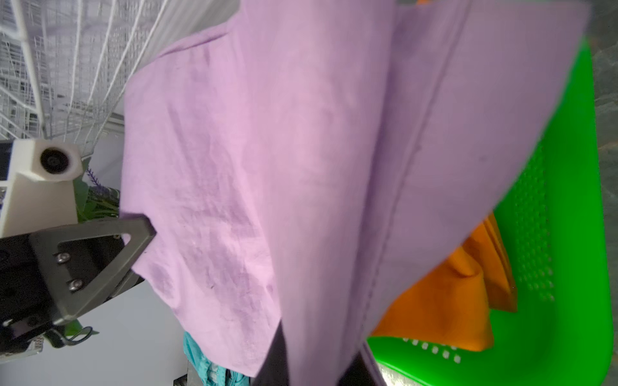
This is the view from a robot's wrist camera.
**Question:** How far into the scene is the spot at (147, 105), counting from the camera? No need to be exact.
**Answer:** 13 centimetres

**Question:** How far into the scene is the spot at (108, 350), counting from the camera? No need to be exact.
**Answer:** 59 centimetres

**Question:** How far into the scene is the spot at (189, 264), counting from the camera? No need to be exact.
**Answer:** 14 centimetres

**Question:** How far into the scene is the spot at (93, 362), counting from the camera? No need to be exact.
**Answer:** 57 centimetres

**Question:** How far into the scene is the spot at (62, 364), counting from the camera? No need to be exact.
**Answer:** 53 centimetres

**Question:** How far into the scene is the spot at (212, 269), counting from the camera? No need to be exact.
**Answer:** 13 centimetres

